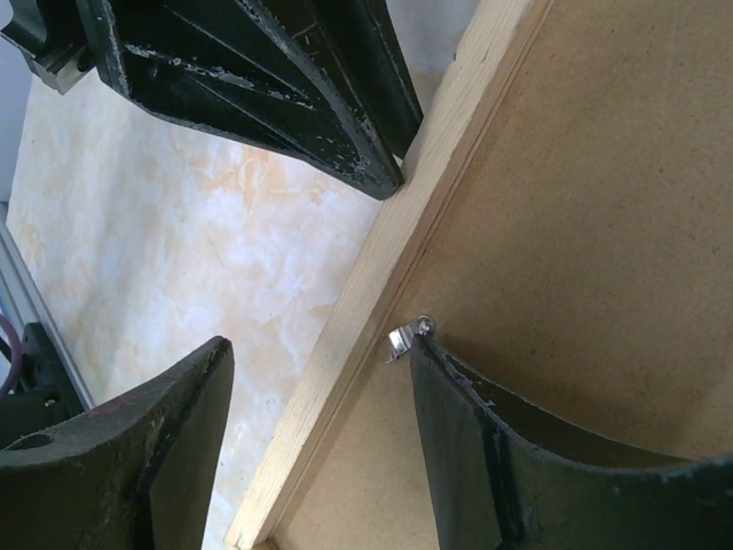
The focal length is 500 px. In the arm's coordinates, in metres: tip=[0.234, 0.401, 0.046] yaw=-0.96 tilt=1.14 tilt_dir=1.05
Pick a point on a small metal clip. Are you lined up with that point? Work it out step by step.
Small metal clip: at (422, 325)
Going straight down, the gripper lands at: (350, 345)
Error right in the picture ≈ 0.021 m
Error up in the picture ≈ 0.006 m
Picture right, in the arm's axes = (cos(yaw), sin(yaw)) = (cos(-0.96), sin(-0.96)) = (0.574, -0.819)
Picture up, in the arm's axes = (-sin(yaw), cos(yaw)) = (0.819, 0.574)
Move = error right * picture right + error up * picture up = 0.021 * (0.574, -0.819) + 0.006 * (0.819, 0.574) = (0.017, -0.014) m
Target = tip + move = (0.234, 0.401) + (0.017, -0.014) = (0.251, 0.387) m
Length of the move = sqrt(0.017^2 + (-0.014)^2) = 0.022 m
Lined up (within 0.02 m)? 0.022 >= 0.02, so no
